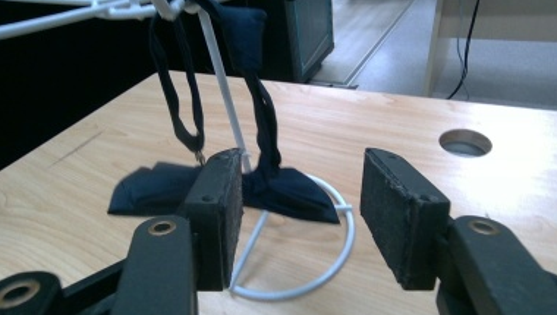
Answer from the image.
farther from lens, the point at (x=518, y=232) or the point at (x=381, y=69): The point at (x=381, y=69).
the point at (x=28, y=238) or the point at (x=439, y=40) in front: The point at (x=28, y=238).
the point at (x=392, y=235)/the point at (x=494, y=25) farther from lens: The point at (x=494, y=25).
